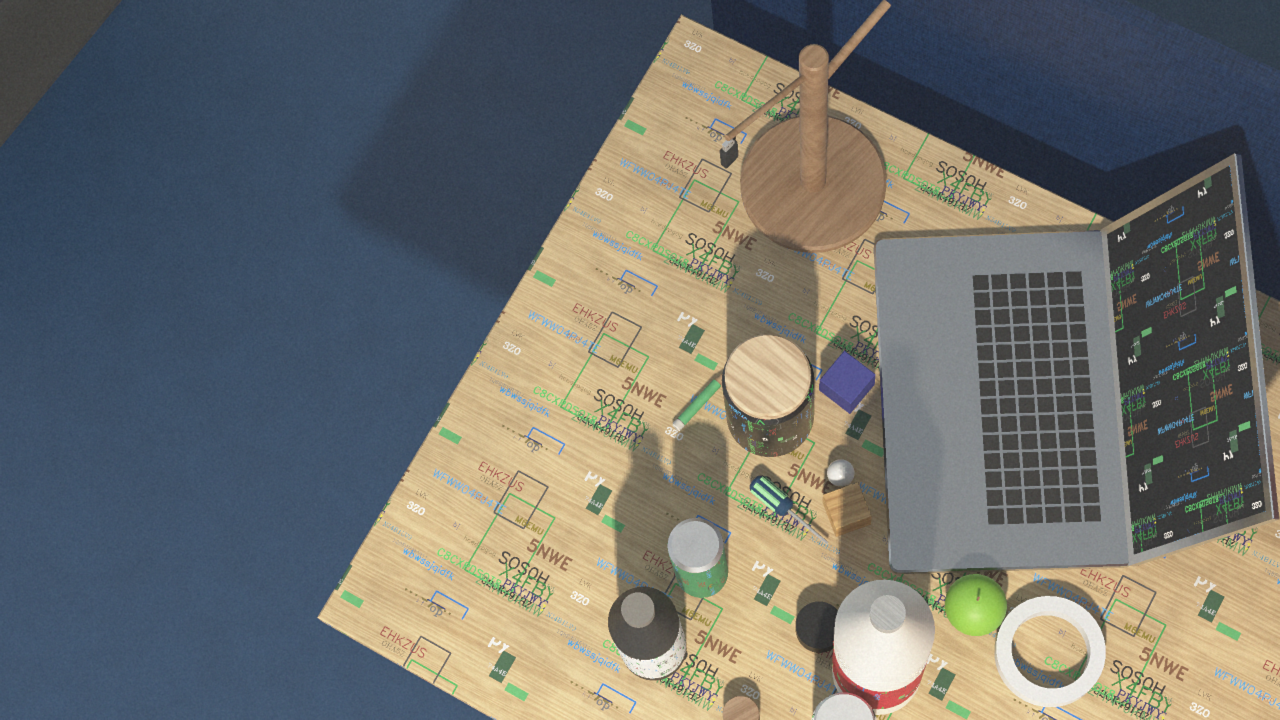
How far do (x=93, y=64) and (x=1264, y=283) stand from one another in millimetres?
1926

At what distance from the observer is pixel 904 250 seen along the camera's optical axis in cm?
221.5

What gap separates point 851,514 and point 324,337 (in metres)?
1.339

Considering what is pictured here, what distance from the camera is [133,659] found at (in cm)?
311.7

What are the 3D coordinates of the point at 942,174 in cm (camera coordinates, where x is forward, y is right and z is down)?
(224.9, 31.9, -19.6)

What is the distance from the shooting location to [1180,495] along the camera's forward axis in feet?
6.680

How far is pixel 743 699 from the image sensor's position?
2.075 meters

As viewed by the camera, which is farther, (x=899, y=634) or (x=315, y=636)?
(x=315, y=636)

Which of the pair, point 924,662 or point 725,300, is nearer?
point 924,662

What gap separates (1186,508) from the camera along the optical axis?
2.026 meters

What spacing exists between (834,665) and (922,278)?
433 millimetres

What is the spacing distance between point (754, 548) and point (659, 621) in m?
0.222

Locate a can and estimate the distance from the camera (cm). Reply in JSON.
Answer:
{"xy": [698, 557], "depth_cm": 201.1}

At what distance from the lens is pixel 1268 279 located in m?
2.340

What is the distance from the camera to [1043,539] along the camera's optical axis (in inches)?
83.24

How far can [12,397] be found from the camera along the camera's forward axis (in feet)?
10.669

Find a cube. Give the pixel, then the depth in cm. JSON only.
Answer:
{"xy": [847, 509], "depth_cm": 211.2}

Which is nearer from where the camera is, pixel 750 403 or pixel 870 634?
pixel 870 634

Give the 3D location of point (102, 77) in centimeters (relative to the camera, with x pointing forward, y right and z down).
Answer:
(340.1, -85.8, -45.1)
